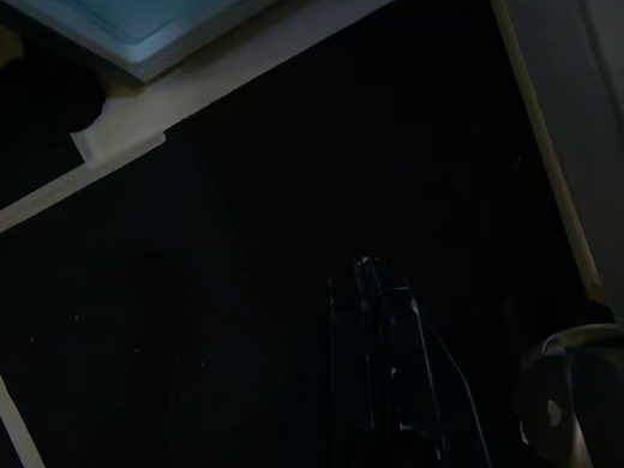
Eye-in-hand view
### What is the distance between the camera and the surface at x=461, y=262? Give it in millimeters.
611 millimeters

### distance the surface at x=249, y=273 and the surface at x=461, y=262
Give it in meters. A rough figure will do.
0.27 meters

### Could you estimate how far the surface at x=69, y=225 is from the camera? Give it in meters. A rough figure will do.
0.66 meters

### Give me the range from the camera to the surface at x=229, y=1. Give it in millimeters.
557 millimeters

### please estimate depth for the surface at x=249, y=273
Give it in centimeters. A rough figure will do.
64 centimeters

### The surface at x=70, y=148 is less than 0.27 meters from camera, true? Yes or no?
No

